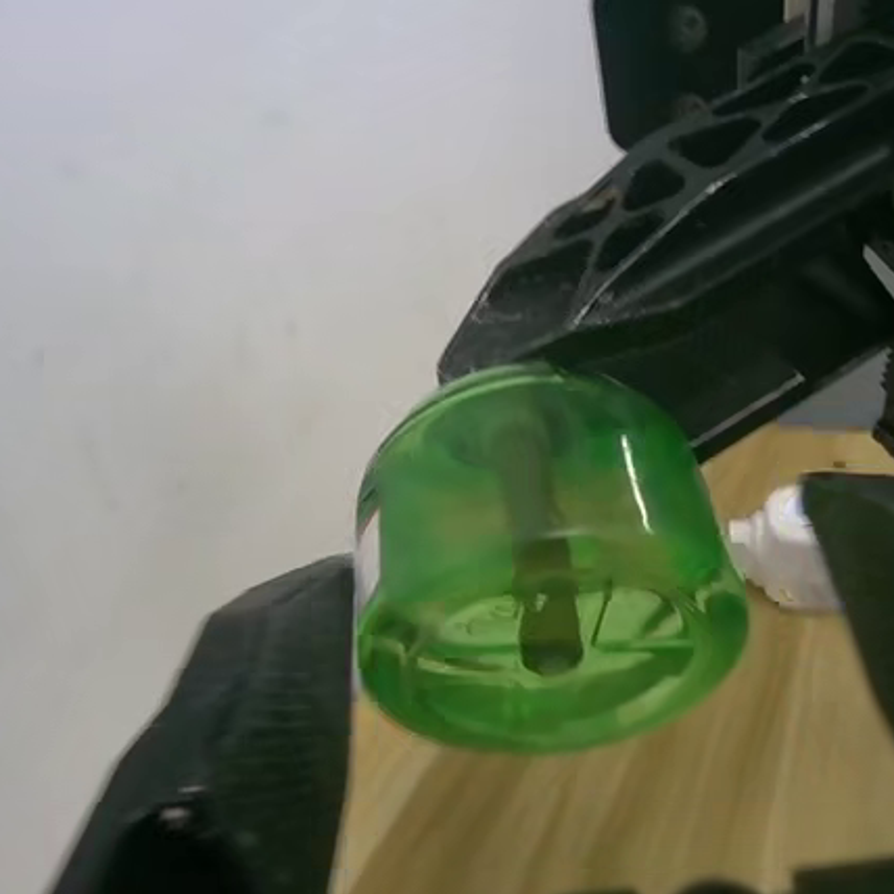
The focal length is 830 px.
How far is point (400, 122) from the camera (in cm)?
40.7
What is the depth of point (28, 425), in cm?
25.2
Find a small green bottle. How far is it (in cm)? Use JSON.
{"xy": [550, 590], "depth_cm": 8.9}
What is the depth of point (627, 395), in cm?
9.5
